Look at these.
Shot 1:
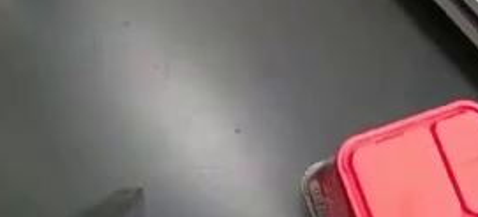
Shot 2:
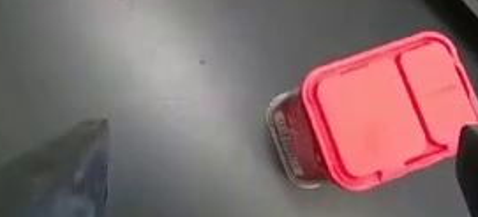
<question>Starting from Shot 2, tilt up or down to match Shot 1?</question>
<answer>Up</answer>
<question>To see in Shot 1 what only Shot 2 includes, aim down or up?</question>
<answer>Down</answer>
